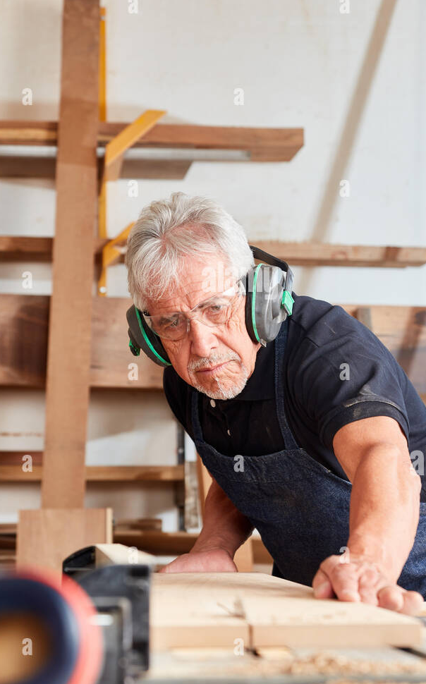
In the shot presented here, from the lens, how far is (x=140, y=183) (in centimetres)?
323

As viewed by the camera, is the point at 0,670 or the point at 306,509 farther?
the point at 306,509

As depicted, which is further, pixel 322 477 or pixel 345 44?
pixel 345 44

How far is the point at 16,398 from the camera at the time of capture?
10.5ft

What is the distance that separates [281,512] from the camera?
1730 mm

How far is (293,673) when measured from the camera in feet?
2.09

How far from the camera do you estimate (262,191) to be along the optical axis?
3.29 metres

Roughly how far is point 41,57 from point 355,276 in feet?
5.02

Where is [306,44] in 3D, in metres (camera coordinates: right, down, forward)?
(0.39, -1.24, 3.34)

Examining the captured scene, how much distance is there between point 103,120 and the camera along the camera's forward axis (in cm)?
314

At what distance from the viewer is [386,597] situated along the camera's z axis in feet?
3.26

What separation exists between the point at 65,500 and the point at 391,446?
1352mm

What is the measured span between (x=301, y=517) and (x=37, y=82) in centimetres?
224

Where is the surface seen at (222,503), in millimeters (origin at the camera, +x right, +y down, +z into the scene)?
(23, 388, 1972)

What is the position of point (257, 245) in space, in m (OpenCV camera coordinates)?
(0.16, -0.35, 2.91)

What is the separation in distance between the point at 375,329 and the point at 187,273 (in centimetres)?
126

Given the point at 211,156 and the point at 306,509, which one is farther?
the point at 211,156

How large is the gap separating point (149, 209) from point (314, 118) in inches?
75.4

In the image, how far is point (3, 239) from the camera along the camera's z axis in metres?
2.83

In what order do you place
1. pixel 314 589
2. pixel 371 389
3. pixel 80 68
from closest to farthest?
pixel 314 589
pixel 371 389
pixel 80 68

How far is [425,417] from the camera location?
5.57ft

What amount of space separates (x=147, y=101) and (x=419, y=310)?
140cm

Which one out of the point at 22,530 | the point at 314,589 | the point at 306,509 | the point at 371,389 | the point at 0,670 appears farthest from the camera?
the point at 22,530
